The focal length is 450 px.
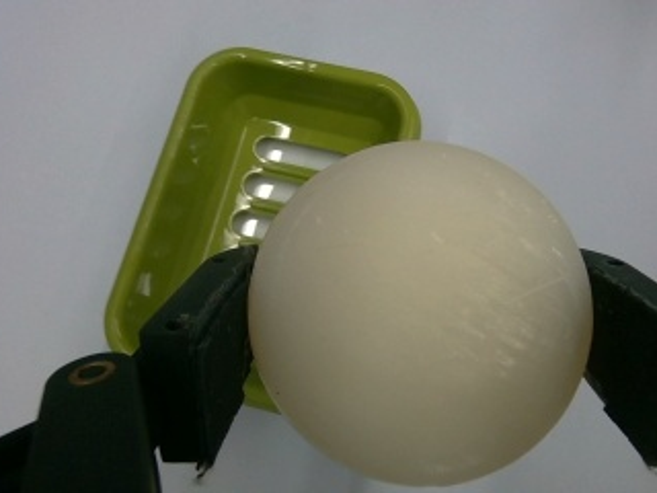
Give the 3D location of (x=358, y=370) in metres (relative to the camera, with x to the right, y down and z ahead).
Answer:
(0.005, 0.021, 0.074)

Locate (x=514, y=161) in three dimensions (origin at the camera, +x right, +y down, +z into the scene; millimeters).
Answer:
(85, -39, 195)

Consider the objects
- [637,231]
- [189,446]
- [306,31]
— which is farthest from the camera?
[306,31]

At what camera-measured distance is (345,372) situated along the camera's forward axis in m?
0.07

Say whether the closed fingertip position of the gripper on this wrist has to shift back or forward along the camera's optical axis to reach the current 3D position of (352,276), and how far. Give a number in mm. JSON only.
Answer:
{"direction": "back", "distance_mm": 36}

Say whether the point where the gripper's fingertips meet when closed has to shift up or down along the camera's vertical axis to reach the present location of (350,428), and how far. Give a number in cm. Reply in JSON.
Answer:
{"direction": "down", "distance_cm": 2.4}

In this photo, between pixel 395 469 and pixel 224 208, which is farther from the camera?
pixel 224 208

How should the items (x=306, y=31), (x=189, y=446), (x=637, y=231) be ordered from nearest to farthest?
1. (x=189, y=446)
2. (x=637, y=231)
3. (x=306, y=31)

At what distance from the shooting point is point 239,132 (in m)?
0.20

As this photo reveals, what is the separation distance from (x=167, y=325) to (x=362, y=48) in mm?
187

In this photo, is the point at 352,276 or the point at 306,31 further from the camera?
the point at 306,31

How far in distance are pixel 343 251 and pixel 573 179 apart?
0.16m

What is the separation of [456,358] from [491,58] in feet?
0.60

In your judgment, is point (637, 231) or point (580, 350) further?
point (637, 231)

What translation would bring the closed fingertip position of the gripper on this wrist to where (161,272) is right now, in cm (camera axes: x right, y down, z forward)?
(-8.5, 0.3, 6.5)

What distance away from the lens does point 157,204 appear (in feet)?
0.56

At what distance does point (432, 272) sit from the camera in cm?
7.2

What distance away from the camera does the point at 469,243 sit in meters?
0.07

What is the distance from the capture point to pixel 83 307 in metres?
0.20

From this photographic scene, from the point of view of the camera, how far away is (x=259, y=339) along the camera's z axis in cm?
8.4

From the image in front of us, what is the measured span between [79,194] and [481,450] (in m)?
0.21

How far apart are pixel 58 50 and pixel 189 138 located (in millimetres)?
110

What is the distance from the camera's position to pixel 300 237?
3.16 inches

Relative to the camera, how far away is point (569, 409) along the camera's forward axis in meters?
0.17

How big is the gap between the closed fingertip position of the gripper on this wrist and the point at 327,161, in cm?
9.8

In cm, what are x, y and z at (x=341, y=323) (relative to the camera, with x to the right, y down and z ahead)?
(0.2, 1.3, 7.5)

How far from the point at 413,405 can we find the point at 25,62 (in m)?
0.26
